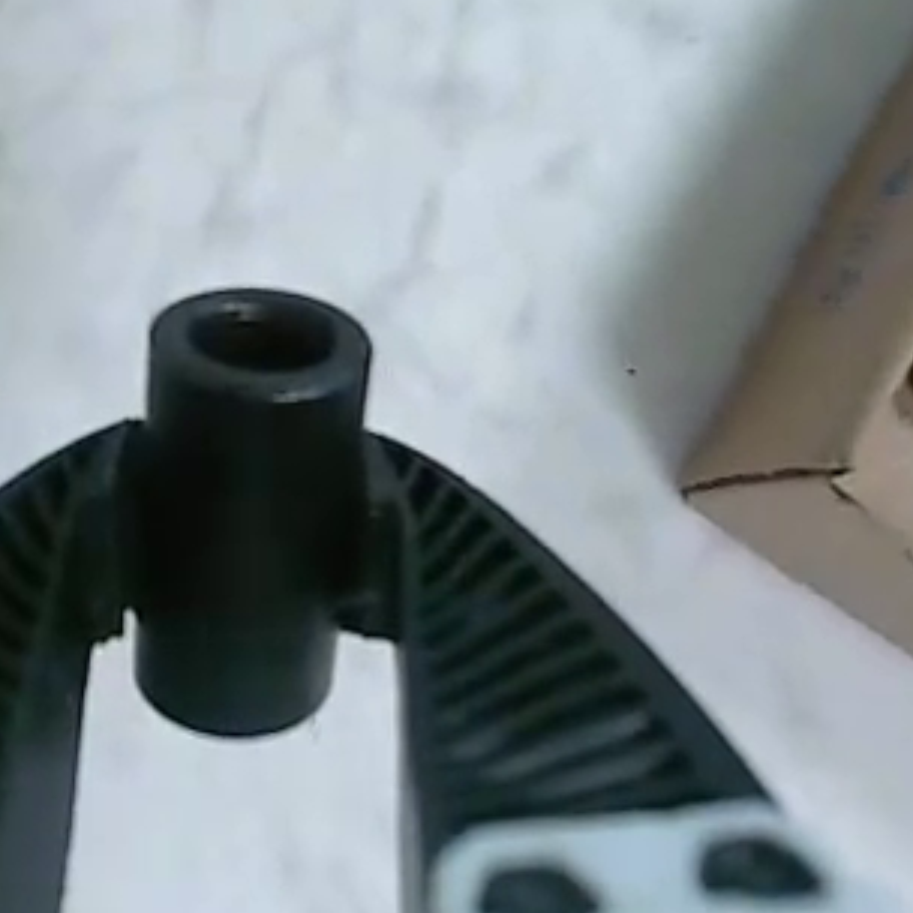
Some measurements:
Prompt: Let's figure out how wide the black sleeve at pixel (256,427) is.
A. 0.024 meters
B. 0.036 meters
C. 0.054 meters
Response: A.

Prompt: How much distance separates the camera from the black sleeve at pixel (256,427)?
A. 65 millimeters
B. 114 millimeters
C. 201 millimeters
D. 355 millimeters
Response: B.

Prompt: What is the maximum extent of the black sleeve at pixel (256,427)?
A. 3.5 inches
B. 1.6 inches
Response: B.

